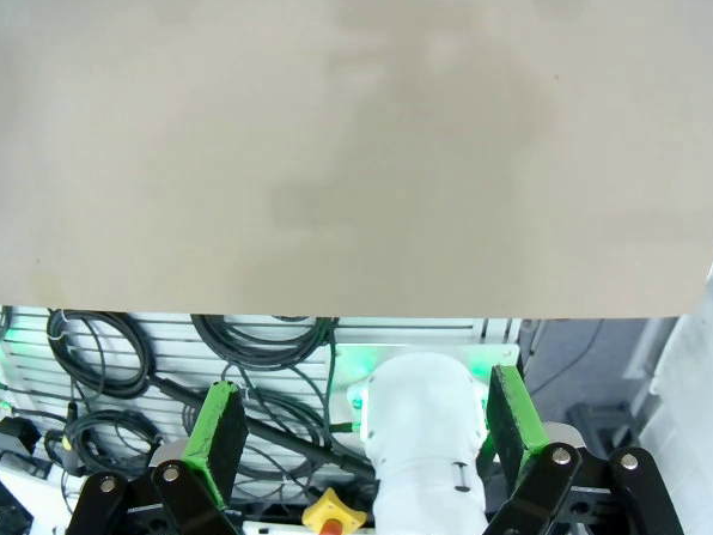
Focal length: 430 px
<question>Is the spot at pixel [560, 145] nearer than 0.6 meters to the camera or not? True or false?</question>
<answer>true</answer>
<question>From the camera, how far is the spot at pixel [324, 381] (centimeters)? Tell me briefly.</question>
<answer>The spot at pixel [324, 381] is at a depth of 56.2 centimeters.</answer>
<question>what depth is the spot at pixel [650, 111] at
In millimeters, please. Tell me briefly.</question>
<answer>From where the picture was taken, the spot at pixel [650, 111] is about 232 millimeters away.</answer>
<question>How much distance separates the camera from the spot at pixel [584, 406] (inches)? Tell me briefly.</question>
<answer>The distance from the camera to the spot at pixel [584, 406] is 64.7 inches.</answer>
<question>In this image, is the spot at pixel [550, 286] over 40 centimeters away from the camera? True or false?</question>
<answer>false</answer>
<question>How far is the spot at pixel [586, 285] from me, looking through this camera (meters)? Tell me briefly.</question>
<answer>The camera sees the spot at pixel [586, 285] at a depth of 0.302 meters.</answer>
